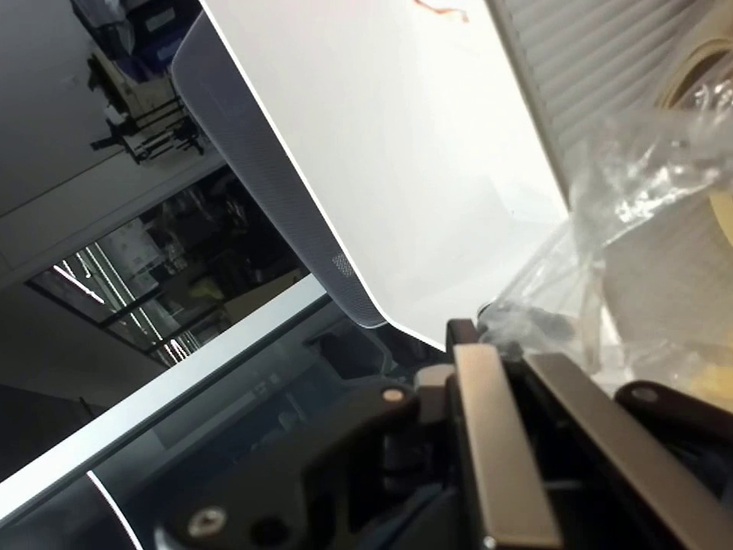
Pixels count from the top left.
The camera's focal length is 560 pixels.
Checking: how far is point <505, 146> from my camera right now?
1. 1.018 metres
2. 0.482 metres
2
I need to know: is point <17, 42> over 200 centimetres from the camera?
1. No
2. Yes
2
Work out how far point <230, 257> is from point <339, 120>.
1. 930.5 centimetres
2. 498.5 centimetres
2
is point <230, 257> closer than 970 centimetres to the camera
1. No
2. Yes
2
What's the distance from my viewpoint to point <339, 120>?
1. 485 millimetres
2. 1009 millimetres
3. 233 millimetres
1
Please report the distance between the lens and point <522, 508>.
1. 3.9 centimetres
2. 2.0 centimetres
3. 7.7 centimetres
3
